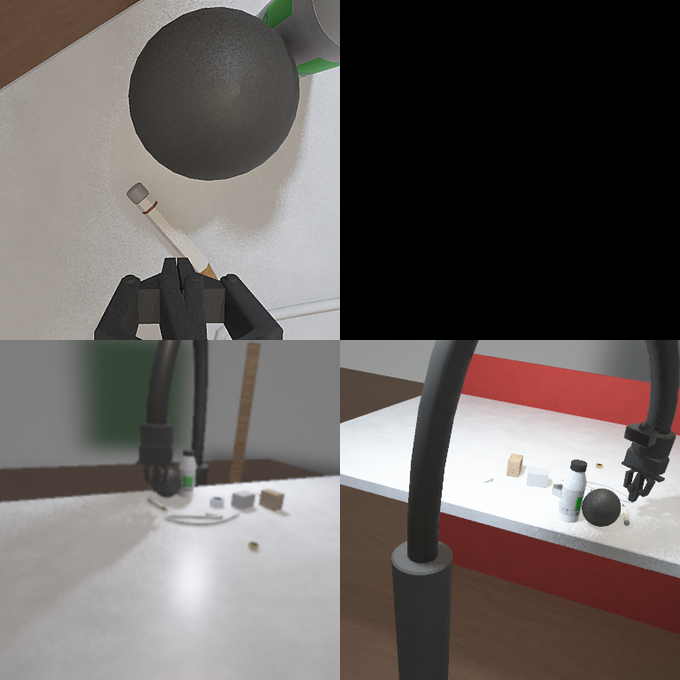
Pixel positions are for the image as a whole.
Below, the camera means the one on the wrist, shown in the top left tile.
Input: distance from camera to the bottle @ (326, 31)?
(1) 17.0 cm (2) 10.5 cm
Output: 2
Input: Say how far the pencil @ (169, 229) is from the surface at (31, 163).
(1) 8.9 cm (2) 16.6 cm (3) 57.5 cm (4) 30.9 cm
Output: 1
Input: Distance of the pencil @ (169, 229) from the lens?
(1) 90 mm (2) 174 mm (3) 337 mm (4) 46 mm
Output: 2
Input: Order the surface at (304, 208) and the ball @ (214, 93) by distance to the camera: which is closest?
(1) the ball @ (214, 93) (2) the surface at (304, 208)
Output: 1
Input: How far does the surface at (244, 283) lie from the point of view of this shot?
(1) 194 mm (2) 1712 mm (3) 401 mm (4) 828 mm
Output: 1
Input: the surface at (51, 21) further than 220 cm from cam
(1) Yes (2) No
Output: 2
